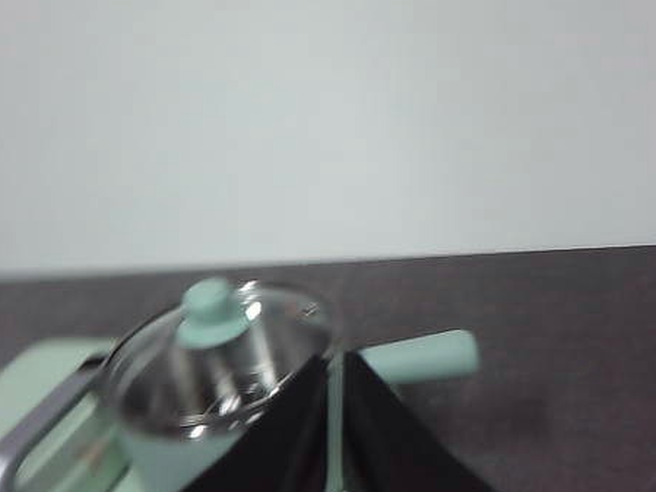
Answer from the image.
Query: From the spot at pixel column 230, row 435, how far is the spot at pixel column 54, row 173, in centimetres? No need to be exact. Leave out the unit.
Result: 71
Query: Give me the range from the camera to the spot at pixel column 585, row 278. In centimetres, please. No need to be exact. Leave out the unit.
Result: 70
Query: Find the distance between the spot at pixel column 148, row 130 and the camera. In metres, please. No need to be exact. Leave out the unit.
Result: 0.88
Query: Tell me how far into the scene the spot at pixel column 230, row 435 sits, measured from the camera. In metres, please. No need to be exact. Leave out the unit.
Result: 0.36
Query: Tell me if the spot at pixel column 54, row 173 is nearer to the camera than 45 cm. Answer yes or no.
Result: no
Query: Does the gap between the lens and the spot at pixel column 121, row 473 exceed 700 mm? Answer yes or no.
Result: no
